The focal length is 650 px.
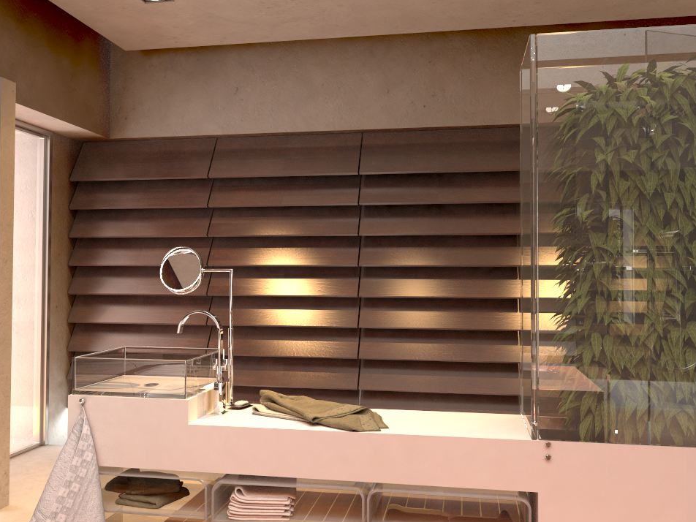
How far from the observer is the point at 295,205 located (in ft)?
13.4

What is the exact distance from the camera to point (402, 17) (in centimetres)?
356

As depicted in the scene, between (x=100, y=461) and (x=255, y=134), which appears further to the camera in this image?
(x=255, y=134)

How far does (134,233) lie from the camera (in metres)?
4.25

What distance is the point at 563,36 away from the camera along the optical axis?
1.91 m

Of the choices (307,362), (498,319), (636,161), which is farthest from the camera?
(307,362)

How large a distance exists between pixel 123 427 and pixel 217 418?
304 mm

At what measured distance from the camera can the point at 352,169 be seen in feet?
13.2

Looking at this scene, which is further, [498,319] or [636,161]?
[498,319]

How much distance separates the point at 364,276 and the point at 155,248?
141cm

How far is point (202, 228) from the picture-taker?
4.19 metres

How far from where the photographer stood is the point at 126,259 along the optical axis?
4271 millimetres

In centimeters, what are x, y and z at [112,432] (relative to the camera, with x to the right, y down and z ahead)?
(-77, 56, 214)

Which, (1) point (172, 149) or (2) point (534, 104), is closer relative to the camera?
(2) point (534, 104)

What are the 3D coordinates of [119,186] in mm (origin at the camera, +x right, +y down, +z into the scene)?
(-1538, -499, 4362)

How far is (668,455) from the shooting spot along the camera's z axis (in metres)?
1.84

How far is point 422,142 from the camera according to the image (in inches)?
159

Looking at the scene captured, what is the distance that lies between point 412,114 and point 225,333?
1.83 meters

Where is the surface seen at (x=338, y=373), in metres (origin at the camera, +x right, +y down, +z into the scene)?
(-0.06, 0.70, 4.04)

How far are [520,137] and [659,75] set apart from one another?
49 cm

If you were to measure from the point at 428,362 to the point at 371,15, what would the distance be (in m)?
2.05

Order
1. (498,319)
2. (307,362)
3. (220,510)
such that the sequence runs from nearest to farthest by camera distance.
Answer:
(220,510) < (498,319) < (307,362)

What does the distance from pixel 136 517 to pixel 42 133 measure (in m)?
2.69
